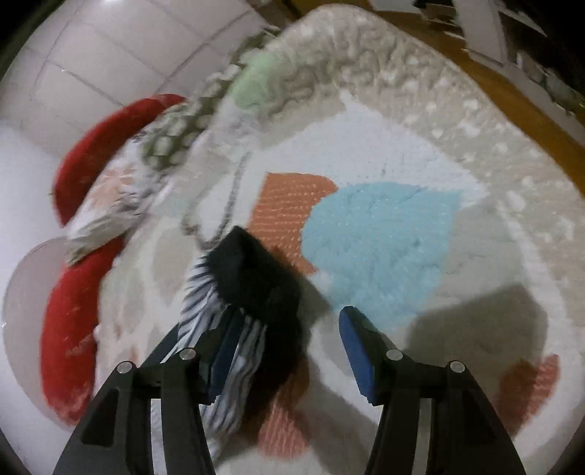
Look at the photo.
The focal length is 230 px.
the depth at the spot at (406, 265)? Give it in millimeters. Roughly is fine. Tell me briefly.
I'd say 98 mm.
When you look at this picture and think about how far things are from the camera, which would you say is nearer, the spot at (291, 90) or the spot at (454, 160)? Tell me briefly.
I'd say the spot at (454, 160).
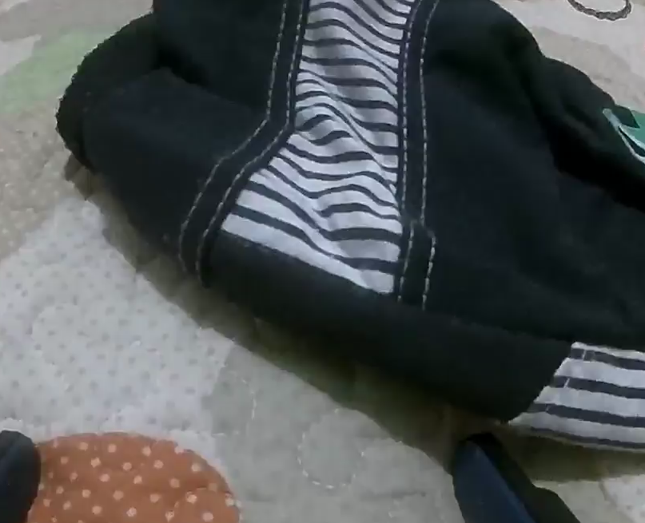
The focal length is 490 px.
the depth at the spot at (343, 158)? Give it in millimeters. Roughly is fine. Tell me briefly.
I'd say 119 mm.
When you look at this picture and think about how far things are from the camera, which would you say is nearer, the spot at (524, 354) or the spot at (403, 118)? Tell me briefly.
I'd say the spot at (524, 354).
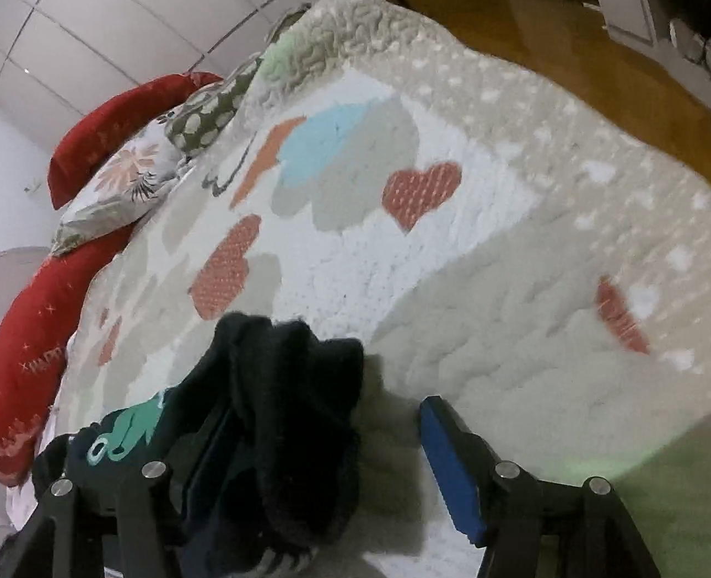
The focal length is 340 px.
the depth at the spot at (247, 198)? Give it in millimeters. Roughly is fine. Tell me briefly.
I'd say 285 mm.
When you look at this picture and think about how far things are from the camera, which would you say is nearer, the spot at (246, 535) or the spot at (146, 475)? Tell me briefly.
I'd say the spot at (146, 475).
